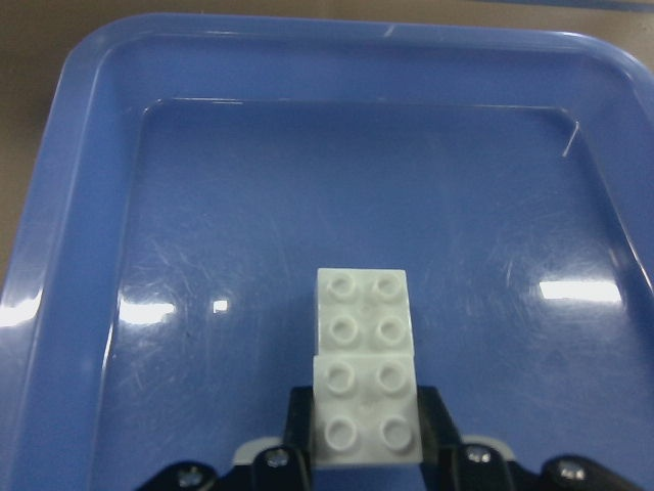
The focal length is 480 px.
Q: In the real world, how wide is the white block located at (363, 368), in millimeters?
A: roughly 32 millimeters
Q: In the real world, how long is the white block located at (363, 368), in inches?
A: I make the white block located at (363, 368) about 2.5 inches.
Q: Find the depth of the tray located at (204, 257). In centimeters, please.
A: About 18.9 centimeters from the camera.
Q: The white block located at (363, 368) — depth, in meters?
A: About 0.150 meters from the camera.
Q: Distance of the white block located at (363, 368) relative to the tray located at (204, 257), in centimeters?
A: Just about 8.0 centimeters.
